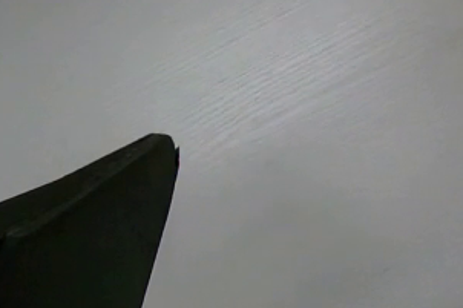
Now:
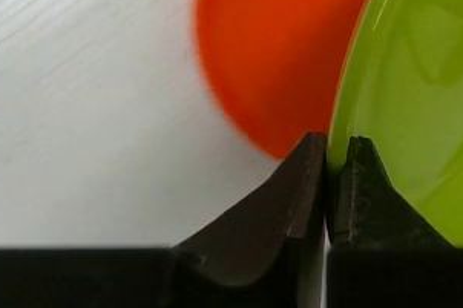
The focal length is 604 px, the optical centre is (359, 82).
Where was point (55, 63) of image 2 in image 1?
[286, 122]
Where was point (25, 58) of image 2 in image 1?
[271, 116]
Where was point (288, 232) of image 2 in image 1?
on the gripper
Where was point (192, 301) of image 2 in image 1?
on the gripper
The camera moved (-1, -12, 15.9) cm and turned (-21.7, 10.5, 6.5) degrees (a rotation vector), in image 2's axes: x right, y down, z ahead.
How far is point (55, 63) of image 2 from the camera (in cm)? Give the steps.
Match in image 1: (286, 122)
Lens distortion: small
Without the rotation = (286, 122) rotated by (21.7, -10.5, -6.5) degrees = (154, -101)
Disparity in y = -101 - 63 = -164 px
Pixels from centre = -101 - 82 = -183 px
Depth = (focal length × move down - pixels from centre × move ahead) / disparity = (604 × (-12) - (-183) × 15.9) / (-164) = (-7248 - (-2909.7)) / (-164) = -4338.3 / (-164) = 26.5 cm
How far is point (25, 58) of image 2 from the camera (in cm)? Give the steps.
Match in image 1: (271, 116)
Lens distortion: small
Without the rotation = (271, 116) rotated by (21.7, -10.5, -6.5) degrees = (136, -106)
Disparity in y = -106 - 58 = -164 px
Pixels from centre = -106 - 82 = -188 px
Depth = (focal length × move down - pixels from centre × move ahead) / disparity = (604 × (-12) - (-188) × 15.9) / (-164) = (-7248 - (-2989.2)) / (-164) = -4258.8 / (-164) = 26.0 cm
